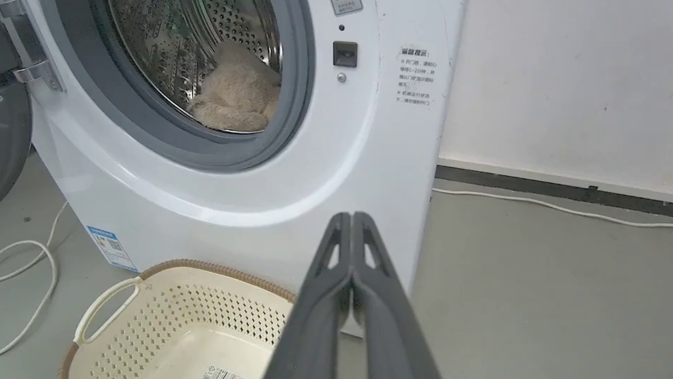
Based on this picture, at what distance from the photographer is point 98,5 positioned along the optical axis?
457 millimetres

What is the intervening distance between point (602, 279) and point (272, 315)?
664 mm

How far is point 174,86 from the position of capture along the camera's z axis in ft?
1.835

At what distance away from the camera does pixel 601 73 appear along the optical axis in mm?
701

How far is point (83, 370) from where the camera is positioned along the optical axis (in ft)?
1.463

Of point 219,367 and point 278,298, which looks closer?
point 278,298

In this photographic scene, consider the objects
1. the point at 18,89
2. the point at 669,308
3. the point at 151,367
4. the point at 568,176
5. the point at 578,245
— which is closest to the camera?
the point at 18,89

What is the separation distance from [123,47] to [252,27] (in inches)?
9.28

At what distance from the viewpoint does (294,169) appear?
424 mm

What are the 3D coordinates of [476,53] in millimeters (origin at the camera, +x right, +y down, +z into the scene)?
(307, -299, 761)

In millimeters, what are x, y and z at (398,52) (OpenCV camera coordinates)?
(51, -113, 287)

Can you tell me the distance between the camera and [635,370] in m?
0.541

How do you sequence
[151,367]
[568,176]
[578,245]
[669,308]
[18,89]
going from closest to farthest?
1. [18,89]
2. [151,367]
3. [669,308]
4. [578,245]
5. [568,176]

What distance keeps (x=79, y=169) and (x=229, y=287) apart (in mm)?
297

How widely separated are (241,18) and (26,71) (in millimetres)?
345

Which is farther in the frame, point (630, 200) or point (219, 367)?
point (630, 200)

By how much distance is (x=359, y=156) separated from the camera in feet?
1.176

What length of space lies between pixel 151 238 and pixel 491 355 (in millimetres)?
618

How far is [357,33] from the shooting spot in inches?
12.13

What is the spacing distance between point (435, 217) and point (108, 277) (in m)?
0.747

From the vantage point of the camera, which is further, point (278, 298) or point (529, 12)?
point (529, 12)

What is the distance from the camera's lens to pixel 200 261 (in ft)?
1.803

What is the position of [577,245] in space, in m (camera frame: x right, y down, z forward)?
(0.546, 0.126, 0.761)
